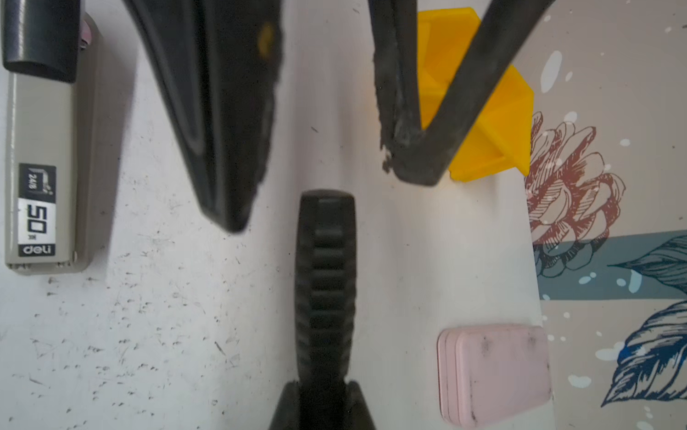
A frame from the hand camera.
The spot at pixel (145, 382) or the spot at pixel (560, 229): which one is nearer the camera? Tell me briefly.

Should be the spot at pixel (145, 382).

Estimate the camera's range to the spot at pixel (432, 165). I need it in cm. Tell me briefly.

It's about 9 cm away.

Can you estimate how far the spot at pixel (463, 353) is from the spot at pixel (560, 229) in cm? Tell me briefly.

~34 cm

